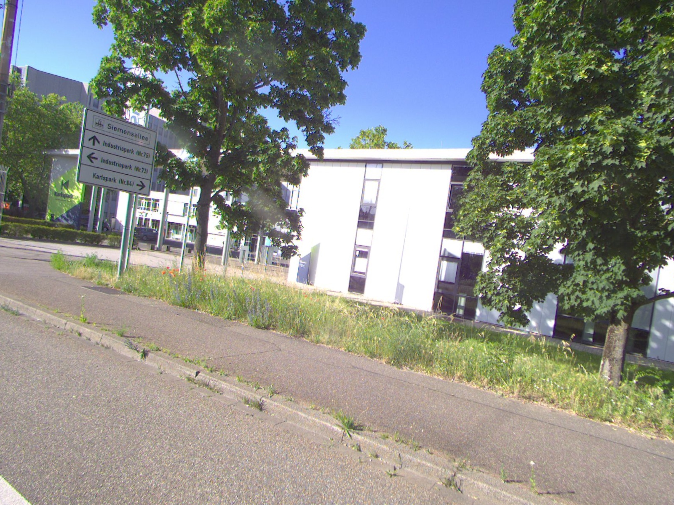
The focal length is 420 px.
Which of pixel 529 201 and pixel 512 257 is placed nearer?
pixel 512 257

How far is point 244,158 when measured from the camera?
45.0 ft

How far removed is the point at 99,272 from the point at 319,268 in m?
13.7

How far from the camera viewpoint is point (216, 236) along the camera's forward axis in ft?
242

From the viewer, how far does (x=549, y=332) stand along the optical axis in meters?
18.5

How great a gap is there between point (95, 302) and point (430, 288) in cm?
1671

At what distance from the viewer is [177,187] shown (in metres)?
14.1

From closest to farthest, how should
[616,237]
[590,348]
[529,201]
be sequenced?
1. [616,237]
2. [529,201]
3. [590,348]

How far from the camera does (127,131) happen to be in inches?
453

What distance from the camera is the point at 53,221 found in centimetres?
4454

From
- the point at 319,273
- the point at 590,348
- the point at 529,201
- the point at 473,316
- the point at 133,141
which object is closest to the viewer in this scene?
the point at 529,201

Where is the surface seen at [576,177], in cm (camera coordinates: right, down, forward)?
(293, -88, 495)

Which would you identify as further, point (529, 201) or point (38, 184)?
point (38, 184)

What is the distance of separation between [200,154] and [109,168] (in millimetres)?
3713

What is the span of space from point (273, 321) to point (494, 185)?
235 inches

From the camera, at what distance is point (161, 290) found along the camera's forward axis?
9.96 m

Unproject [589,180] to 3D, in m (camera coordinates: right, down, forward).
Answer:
(3.04, -0.83, 4.86)

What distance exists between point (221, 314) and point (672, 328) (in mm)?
17612

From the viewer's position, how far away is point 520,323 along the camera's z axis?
863cm

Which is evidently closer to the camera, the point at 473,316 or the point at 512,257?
the point at 512,257

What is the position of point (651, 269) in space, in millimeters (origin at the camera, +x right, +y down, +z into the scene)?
(7056, 380, 8916)

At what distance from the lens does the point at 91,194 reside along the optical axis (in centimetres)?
5092

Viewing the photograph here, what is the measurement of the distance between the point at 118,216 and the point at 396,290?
74.6 metres
